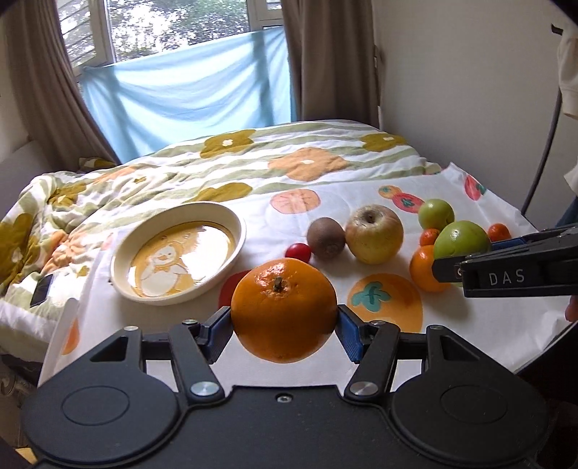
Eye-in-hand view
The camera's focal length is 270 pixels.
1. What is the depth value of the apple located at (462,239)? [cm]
16.8 centimetres or so.
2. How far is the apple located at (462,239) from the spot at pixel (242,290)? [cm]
About 15.9 centimetres.
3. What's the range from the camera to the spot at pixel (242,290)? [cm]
Approximately 13.5 centimetres.
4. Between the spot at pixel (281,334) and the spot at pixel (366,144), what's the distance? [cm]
Around 113.0 centimetres, point to point.
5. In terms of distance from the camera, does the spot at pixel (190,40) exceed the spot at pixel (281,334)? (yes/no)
yes
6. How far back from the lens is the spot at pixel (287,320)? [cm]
Around 12.2 centimetres.
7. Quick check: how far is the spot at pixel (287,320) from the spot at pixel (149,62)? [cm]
About 174.1 centimetres, straight-line.
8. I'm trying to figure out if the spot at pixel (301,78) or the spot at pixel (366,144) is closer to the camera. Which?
The spot at pixel (366,144).
